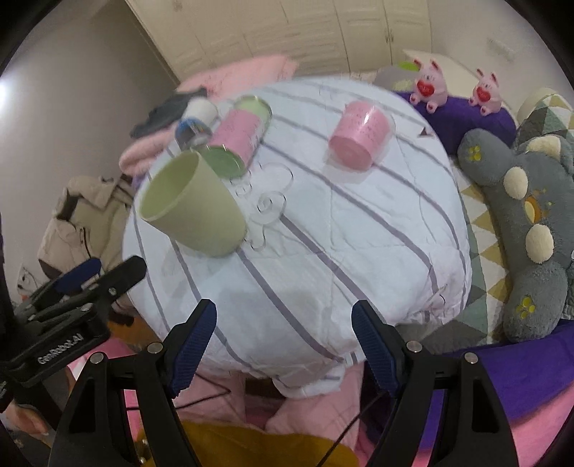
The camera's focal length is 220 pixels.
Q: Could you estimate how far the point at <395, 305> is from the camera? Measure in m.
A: 0.171 metres.
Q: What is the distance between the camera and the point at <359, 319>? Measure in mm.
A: 103 millimetres.
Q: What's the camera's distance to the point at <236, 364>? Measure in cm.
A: 19.4 centimetres.
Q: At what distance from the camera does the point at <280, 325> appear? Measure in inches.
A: 7.4 inches.
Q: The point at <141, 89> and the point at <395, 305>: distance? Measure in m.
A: 3.539 metres.
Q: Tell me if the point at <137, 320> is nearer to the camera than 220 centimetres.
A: Yes.
